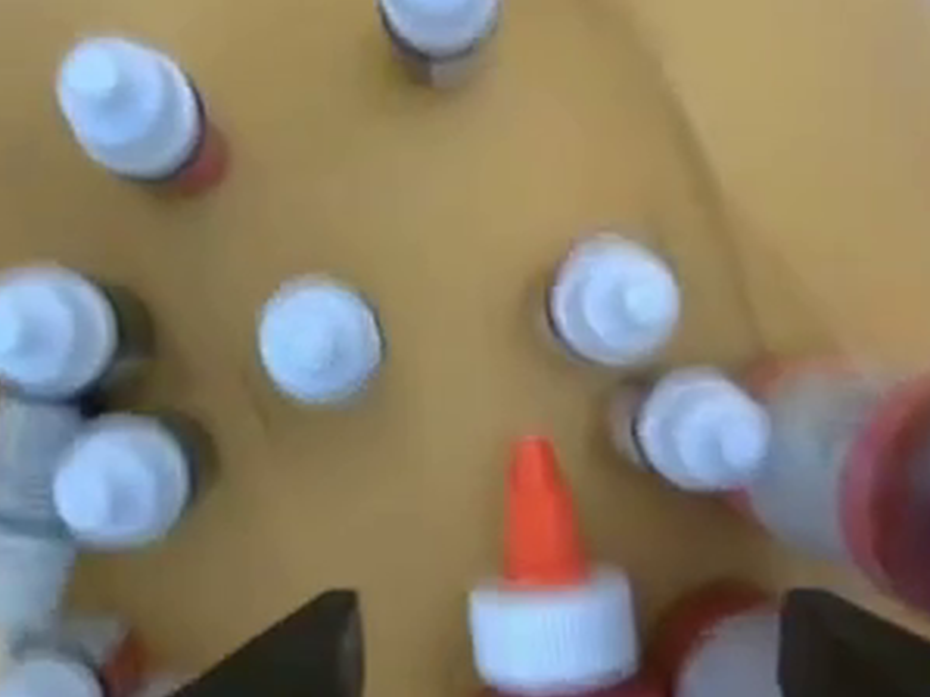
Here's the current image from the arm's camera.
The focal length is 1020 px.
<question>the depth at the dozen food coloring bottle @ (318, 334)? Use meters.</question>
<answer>0.137 m.</answer>
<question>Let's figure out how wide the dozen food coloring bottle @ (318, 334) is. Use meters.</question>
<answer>About 0.017 m, judging by the image.</answer>
